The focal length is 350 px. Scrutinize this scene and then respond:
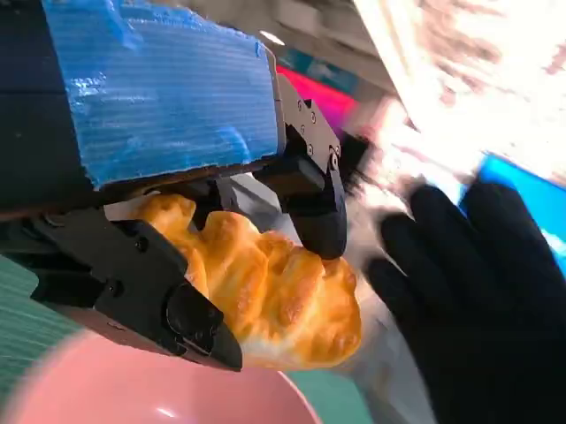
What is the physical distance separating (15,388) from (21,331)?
0.204 ft

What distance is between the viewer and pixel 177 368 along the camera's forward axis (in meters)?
0.284

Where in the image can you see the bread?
(275, 297)

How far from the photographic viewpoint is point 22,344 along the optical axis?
0.303 meters

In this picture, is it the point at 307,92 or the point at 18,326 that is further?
the point at 307,92

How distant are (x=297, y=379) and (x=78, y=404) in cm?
28.5

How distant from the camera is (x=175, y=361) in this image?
0.927 ft

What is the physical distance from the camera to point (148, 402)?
27.0cm

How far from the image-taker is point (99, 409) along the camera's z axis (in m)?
0.240

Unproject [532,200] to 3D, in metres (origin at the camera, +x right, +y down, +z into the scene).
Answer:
(0.875, -0.046, 1.197)

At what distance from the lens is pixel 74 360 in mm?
217

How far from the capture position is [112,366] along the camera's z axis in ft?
0.813

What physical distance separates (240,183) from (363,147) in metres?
0.664

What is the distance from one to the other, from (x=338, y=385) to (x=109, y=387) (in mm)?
327

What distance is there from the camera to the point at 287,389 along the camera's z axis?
285mm

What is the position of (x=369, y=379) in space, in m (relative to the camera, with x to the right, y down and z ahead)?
(0.255, 0.482, 1.005)
